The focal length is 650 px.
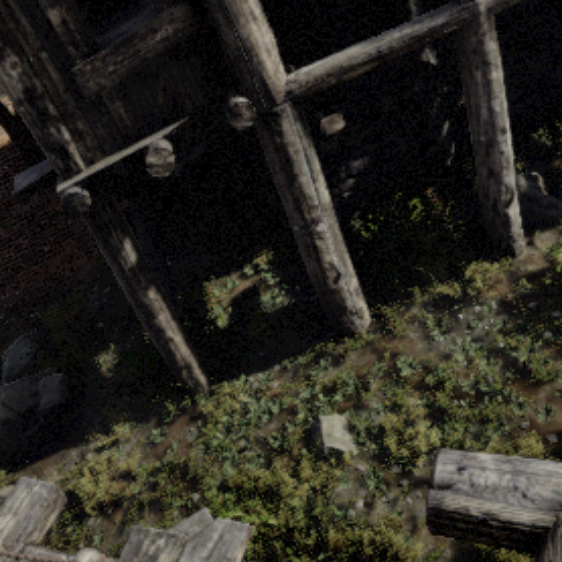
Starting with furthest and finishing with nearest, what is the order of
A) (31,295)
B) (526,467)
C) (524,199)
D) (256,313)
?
(31,295) > (256,313) > (524,199) > (526,467)

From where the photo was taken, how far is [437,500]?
6.88ft

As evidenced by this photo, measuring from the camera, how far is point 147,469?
8.36 meters

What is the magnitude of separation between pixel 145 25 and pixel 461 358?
5117mm

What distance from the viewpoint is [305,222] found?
770cm

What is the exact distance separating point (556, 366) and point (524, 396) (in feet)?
1.70

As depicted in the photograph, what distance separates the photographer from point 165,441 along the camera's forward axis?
8694 millimetres

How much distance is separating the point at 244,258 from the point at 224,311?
3.73 ft

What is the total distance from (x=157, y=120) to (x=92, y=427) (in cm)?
472

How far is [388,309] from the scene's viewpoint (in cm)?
875

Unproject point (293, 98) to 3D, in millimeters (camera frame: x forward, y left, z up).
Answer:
(6936, -127, 1928)

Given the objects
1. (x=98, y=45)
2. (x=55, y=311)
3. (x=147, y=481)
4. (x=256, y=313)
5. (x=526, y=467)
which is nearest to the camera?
(x=526, y=467)

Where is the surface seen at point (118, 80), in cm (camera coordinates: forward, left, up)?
(659, 164, 201)

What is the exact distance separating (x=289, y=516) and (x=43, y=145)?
4769 millimetres

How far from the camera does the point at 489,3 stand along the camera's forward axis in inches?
269

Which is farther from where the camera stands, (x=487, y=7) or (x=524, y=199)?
(x=524, y=199)

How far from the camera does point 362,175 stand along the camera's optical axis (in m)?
10.1

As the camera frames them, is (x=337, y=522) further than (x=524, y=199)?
No

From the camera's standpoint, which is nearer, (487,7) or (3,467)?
(487,7)

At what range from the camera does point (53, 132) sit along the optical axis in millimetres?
6704

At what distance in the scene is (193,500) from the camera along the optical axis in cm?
785

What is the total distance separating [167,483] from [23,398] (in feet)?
9.77

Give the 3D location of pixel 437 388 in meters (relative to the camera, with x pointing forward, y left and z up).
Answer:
(7.72, -1.86, -1.30)
